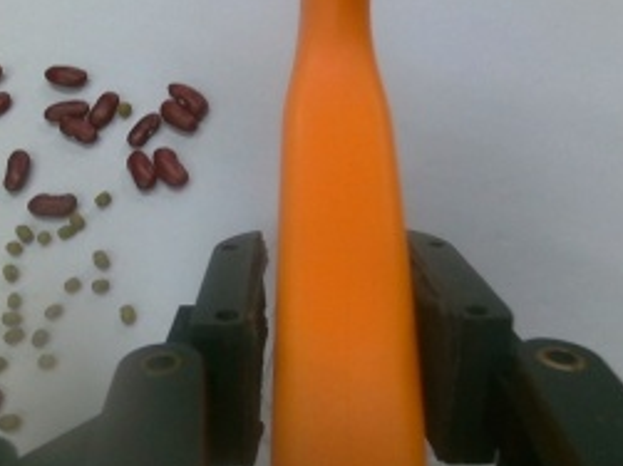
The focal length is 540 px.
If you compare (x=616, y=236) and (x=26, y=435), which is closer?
(x=26, y=435)

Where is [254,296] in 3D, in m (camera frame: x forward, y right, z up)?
(0.084, -0.009, -0.010)

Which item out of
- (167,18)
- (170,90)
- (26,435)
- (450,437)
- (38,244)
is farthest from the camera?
(167,18)

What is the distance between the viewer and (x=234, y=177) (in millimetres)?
176

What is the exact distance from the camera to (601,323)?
0.506 ft

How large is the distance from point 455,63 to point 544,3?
0.047m

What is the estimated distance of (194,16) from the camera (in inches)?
8.31

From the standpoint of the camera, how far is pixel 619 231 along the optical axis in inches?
6.58

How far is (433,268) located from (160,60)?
6.01 inches

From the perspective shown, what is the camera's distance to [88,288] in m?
0.159

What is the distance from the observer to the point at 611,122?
0.609 feet

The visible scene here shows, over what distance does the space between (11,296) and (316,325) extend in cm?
12.2

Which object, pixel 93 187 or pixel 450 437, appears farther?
pixel 93 187

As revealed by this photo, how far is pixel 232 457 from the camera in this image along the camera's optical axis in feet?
0.254

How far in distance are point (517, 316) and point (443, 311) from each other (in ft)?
0.290

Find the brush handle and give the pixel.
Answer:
[341,132]

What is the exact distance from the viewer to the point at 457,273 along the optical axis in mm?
88

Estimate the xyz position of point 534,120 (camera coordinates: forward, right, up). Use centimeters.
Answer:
(18.6, 7.5, 3.8)
